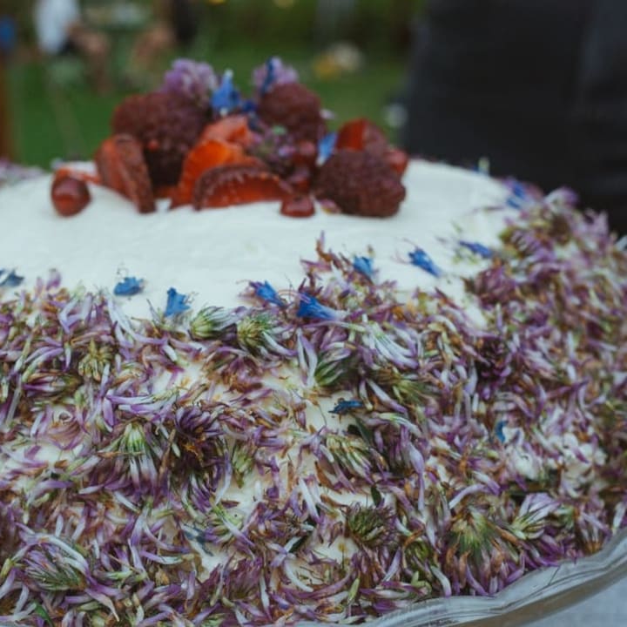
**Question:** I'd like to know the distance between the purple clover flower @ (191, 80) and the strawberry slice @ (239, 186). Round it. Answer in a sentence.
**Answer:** My estimate is 2 inches.

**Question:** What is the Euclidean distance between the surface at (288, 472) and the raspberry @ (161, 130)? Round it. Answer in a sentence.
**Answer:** I'd say 5 inches.

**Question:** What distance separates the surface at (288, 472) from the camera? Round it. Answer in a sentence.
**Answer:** I'd say 13 inches.

